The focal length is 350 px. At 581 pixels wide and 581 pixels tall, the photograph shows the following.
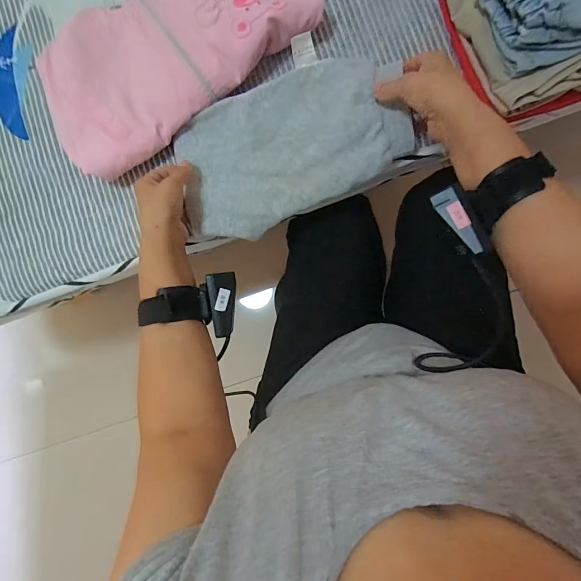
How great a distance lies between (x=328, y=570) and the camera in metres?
0.174

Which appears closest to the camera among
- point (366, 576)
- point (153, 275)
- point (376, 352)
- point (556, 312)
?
point (366, 576)

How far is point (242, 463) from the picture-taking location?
0.253 meters

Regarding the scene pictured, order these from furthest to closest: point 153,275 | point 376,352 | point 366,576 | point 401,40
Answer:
point 401,40
point 376,352
point 153,275
point 366,576

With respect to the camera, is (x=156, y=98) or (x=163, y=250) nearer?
(x=163, y=250)

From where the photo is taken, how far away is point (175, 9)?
436mm

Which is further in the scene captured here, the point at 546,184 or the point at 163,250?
the point at 163,250

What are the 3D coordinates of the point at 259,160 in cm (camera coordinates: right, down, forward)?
(-3.8, -16.2, 44.0)

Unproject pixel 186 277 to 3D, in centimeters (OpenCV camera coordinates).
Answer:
(-11.1, -1.3, 38.0)

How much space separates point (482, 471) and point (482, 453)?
1.2 centimetres

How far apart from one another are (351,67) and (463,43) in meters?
0.145

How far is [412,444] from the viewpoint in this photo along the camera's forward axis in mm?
234

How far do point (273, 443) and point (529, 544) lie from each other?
0.488 ft

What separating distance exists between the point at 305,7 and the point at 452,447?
0.478 m

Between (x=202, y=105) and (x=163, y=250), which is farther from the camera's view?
(x=202, y=105)

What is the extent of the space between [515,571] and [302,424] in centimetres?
13.5

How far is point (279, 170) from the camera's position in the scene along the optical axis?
1.438 ft

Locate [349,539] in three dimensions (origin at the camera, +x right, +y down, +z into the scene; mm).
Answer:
(31, 132, 188)

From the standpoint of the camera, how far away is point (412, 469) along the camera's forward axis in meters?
0.220

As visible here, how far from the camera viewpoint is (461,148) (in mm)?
329

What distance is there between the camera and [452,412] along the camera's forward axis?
24.1 centimetres

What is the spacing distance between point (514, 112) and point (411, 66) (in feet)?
0.446

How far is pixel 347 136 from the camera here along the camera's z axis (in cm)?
41.3
